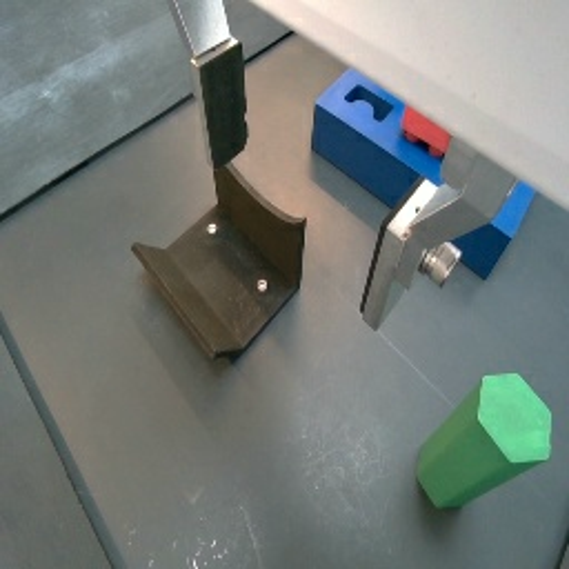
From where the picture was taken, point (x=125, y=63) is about 43 centimeters away.
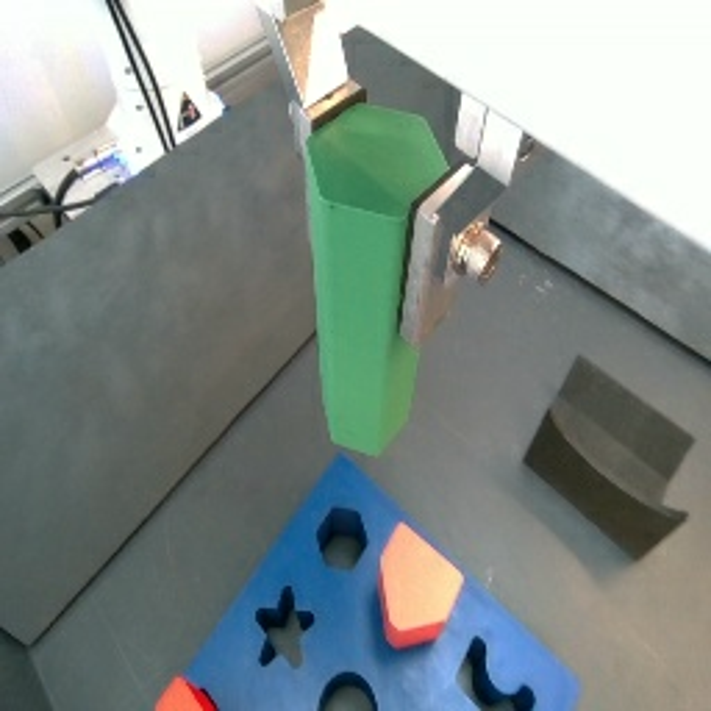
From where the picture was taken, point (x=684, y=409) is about 48 centimeters away.
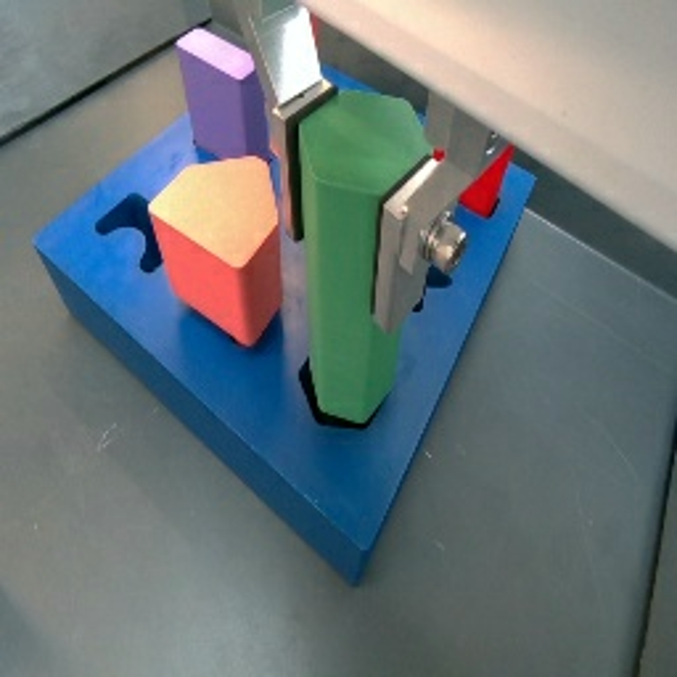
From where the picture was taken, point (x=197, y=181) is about 19 centimeters away.
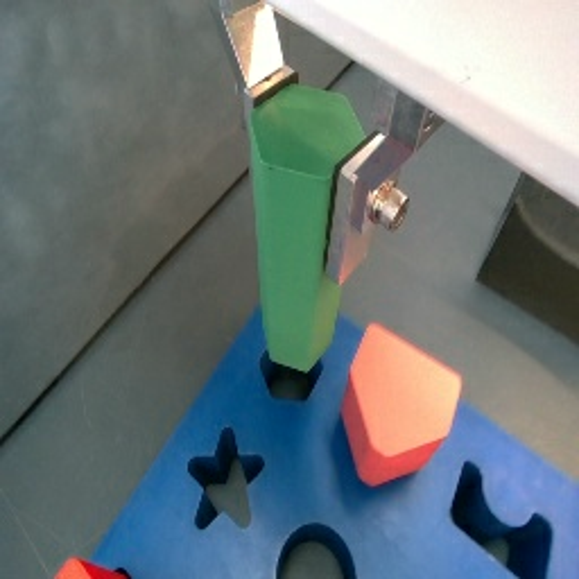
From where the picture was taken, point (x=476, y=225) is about 37 centimeters away.
